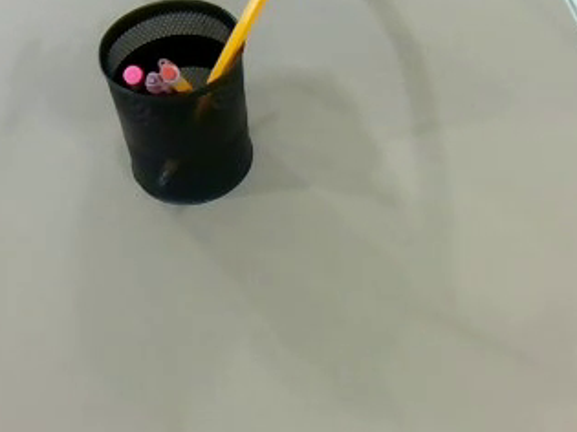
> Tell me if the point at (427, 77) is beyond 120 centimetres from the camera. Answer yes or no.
no
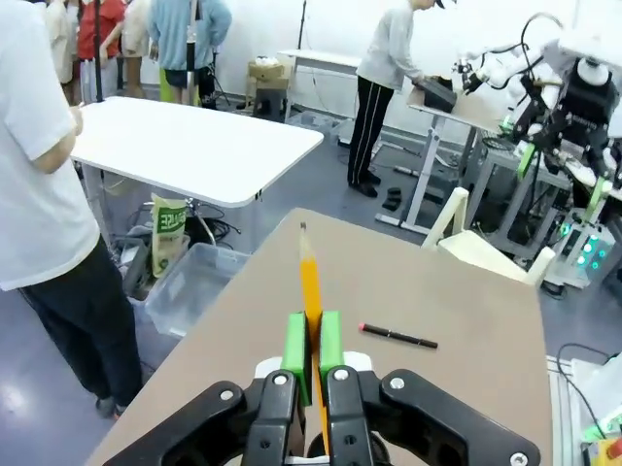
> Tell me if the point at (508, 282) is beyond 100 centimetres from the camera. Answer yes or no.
no
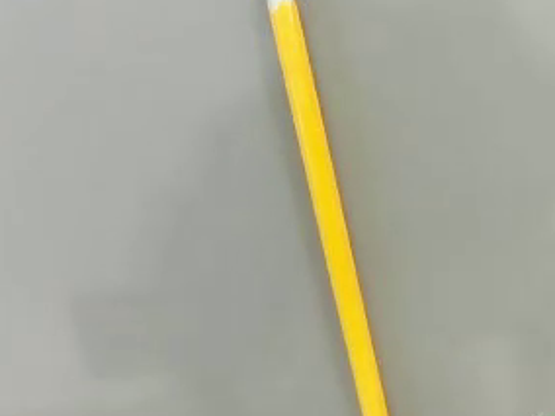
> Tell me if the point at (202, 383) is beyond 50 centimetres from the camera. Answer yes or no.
no
